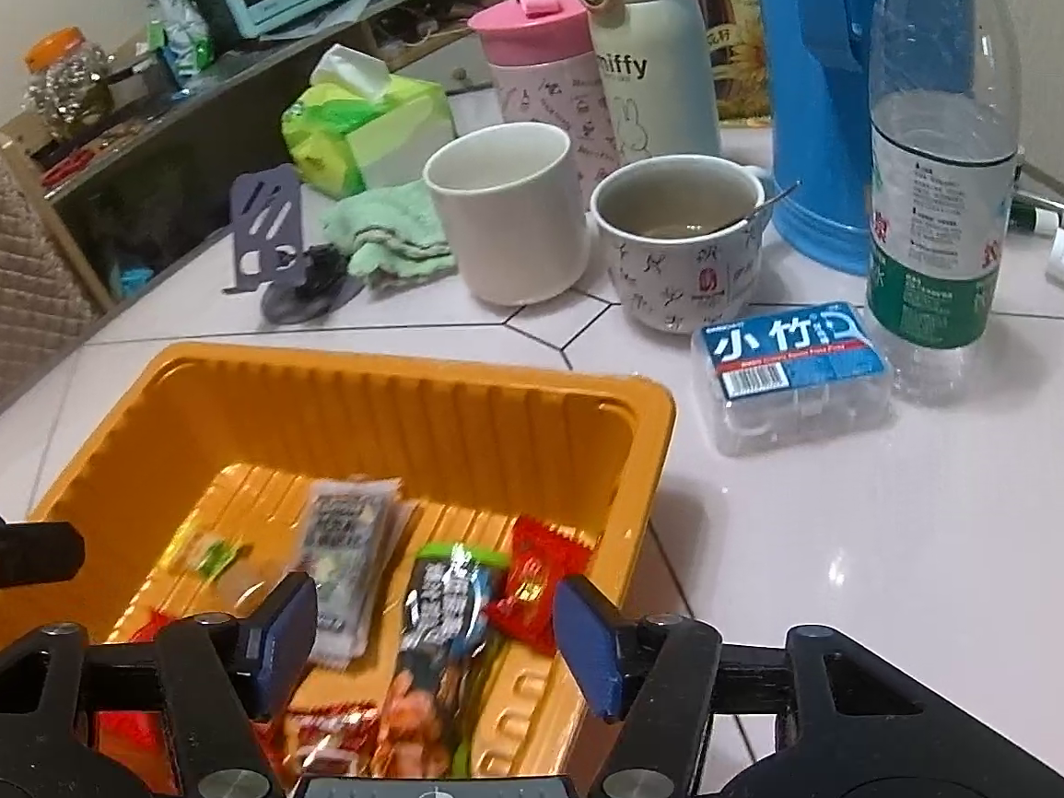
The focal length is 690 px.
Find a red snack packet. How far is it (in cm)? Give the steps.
Location: (546, 557)
Edges: (515, 639), (556, 530)
Size in the image = sqrt((556 - 515)^2 + (639 - 530)^2) = 116 px
Real size ≈ 4.5 cm
Distance = focal length * real size / size in the image = 690 * 4.5 / 116 = 26.8 cm
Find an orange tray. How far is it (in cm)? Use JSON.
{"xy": [218, 440], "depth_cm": 37.1}
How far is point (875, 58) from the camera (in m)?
0.189
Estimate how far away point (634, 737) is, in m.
0.065
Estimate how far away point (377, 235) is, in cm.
43.5
